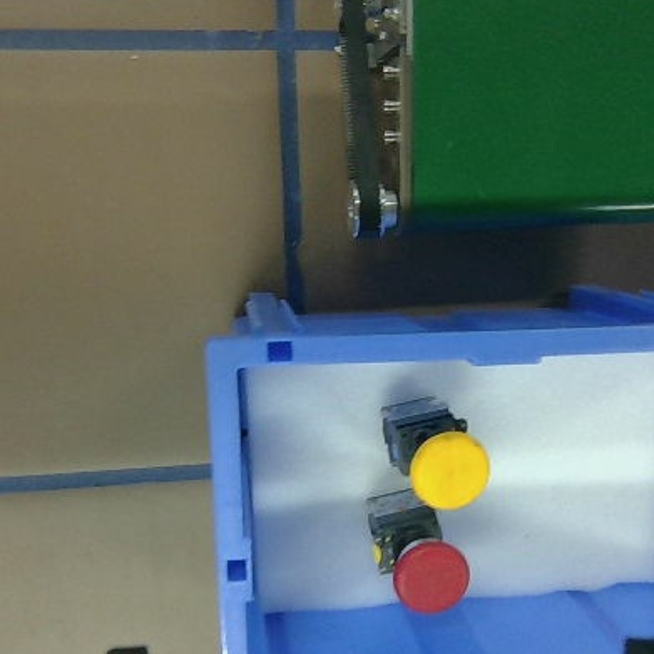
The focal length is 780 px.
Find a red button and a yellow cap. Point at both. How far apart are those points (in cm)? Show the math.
Red button: at (430, 571), depth: about 40.9 cm
Yellow cap: at (449, 467), depth: about 38.2 cm
Difference across the image: about 5.8 cm
Depth difference = 40.9 - 38.2 = 2.7 cm
Total distance = sqrt(difference across the image^2 + depth difference^2) = sqrt(5.8^2 + 2.7^2) = 6.4 cm
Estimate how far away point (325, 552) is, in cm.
45.3
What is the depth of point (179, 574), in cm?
47.3
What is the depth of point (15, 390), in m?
0.44
